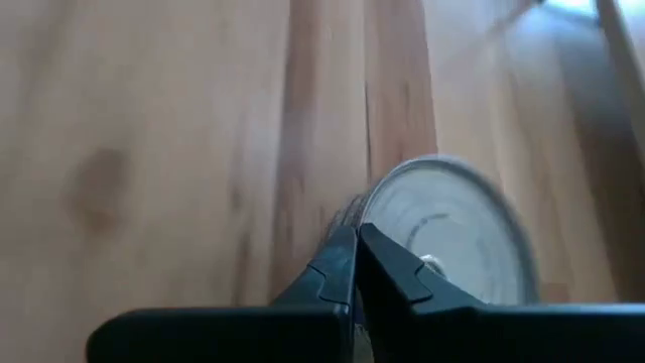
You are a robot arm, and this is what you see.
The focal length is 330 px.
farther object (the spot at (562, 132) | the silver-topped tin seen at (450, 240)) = spot at (562, 132)
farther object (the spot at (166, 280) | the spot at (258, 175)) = spot at (258, 175)
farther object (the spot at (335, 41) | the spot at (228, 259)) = spot at (335, 41)
